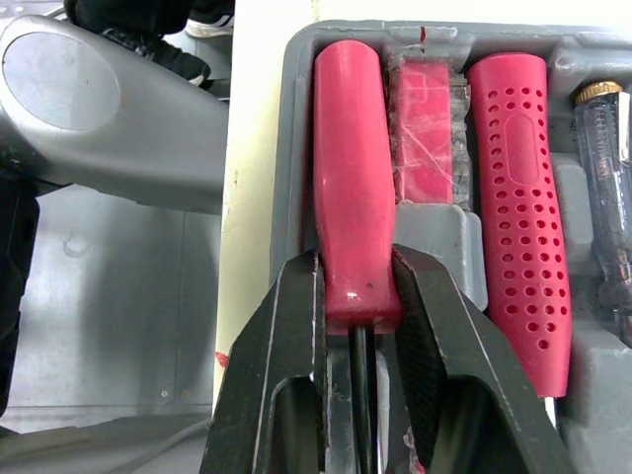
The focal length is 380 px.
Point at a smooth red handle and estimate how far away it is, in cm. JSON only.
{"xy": [355, 189], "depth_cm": 9.3}
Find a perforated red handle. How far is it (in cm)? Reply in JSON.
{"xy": [518, 197], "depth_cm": 10.6}
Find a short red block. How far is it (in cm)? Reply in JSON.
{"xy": [427, 110], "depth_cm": 11.3}
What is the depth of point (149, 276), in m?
0.821
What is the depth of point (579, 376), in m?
0.100
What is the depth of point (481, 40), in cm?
11.4
